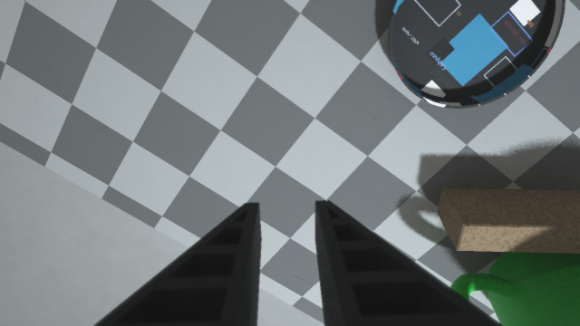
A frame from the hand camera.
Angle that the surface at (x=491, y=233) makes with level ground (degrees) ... 0°
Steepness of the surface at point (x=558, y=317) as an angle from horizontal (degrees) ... 88°
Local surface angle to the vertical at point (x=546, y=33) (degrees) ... 9°
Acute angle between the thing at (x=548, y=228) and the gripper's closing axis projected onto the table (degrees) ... 0°
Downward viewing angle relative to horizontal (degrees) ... 62°
